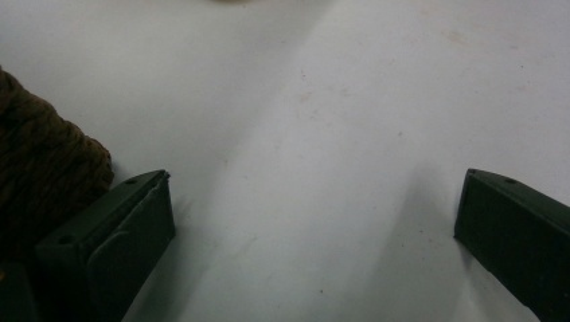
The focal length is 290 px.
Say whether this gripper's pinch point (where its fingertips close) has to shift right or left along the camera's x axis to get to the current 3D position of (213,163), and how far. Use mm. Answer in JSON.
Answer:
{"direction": "left", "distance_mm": 35}

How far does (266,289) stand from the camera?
85 millimetres

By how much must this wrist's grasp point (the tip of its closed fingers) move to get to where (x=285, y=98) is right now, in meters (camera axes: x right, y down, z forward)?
(-0.010, -0.032, 0.004)

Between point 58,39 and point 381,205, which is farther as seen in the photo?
point 58,39

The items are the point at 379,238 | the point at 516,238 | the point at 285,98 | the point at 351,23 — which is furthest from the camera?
the point at 351,23

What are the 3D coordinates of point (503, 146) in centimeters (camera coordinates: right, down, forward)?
(8.2, -0.5, 10.9)

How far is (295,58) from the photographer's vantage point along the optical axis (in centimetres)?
12.7

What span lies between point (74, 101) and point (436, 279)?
14.5 centimetres

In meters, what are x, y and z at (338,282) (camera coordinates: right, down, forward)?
(0.015, 0.036, 0.085)

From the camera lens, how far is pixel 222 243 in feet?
0.298

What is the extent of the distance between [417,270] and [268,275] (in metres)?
0.045

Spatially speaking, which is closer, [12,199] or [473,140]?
[12,199]

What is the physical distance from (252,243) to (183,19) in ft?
0.365

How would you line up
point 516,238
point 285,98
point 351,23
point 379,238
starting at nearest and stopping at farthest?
1. point 516,238
2. point 379,238
3. point 285,98
4. point 351,23

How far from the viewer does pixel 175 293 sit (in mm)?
84

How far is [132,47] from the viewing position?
0.129m

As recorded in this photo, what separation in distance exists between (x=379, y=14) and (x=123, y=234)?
0.471 feet

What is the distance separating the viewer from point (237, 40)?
0.432 ft

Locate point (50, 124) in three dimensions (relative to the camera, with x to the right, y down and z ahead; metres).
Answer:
(-0.058, -0.009, 0.071)

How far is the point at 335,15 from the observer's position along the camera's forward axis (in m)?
0.141

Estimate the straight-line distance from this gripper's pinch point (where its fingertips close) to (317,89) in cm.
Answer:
3.8

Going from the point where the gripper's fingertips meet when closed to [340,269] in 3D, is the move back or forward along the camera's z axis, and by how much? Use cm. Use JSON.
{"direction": "back", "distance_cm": 2.6}

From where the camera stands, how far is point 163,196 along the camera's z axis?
78 mm

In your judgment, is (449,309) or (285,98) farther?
(285,98)

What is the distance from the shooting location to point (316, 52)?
0.129 m

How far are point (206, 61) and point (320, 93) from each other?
0.051 m

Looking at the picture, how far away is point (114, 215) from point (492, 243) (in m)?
0.089
